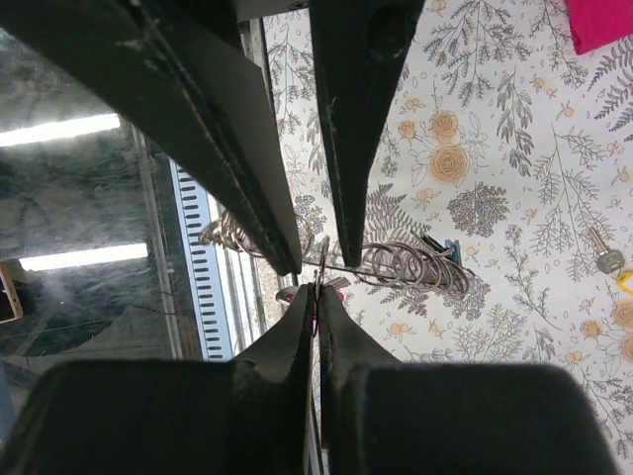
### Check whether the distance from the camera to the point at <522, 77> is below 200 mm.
Nope

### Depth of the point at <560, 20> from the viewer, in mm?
Roughly 378 mm.

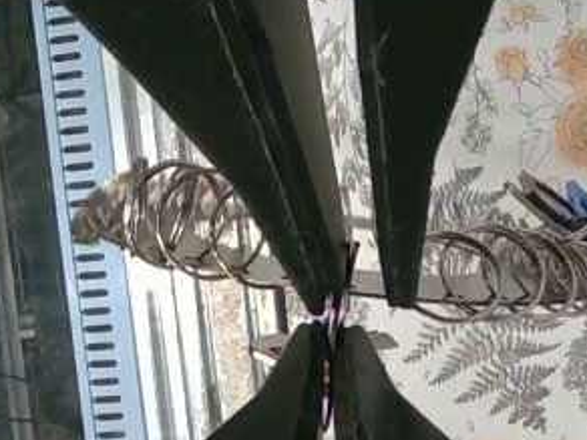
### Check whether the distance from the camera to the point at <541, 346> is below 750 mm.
Yep

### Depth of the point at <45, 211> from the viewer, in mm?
Roughly 486 mm.

